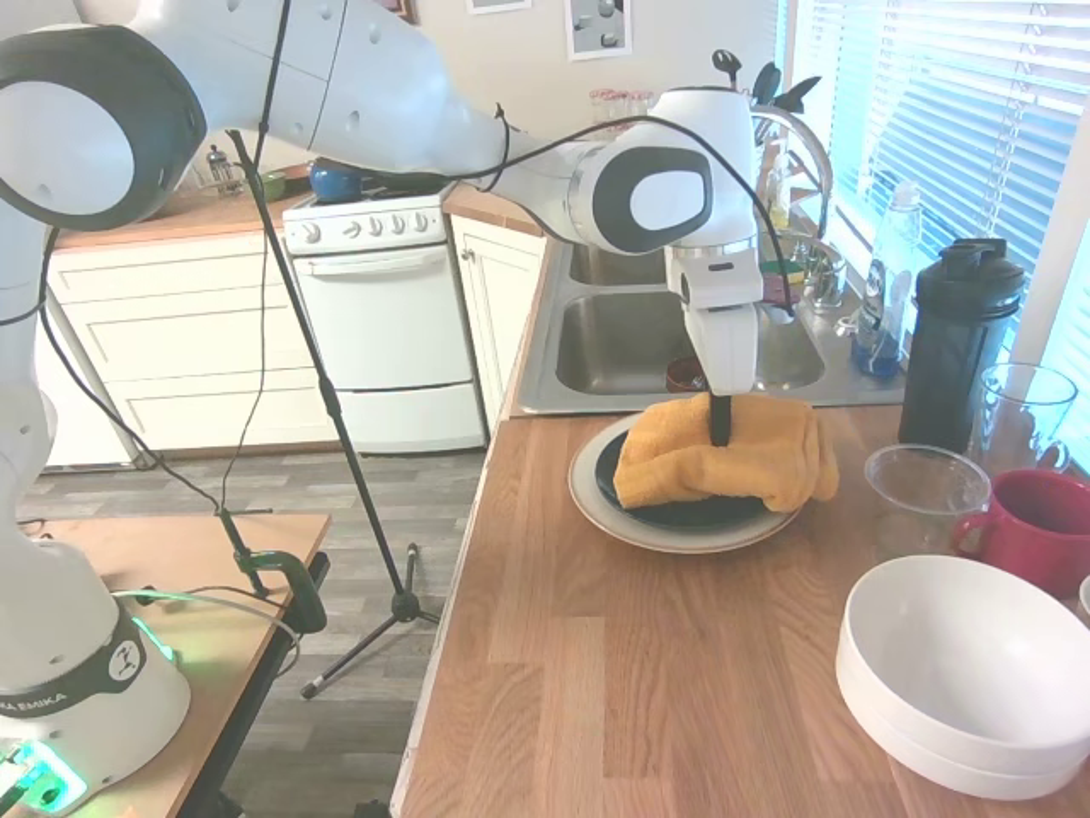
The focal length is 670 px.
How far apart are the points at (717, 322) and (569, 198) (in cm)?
16.8
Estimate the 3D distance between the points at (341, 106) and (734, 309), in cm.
34.9
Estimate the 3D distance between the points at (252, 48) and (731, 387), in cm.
43.9
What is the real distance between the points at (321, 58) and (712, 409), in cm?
47.3
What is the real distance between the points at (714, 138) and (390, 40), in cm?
27.3
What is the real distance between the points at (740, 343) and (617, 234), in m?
0.142
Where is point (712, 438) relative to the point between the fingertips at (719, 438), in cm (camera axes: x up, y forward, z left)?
0.0, -0.9, 1.0
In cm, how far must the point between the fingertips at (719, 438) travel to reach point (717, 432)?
1.7
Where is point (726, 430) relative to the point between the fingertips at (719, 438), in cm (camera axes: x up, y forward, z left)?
1.0, -1.6, -0.3
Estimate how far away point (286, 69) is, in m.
0.416
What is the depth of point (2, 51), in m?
0.345
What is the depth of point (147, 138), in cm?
37.6
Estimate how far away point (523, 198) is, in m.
0.632
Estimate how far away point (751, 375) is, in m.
0.585
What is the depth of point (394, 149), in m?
0.465
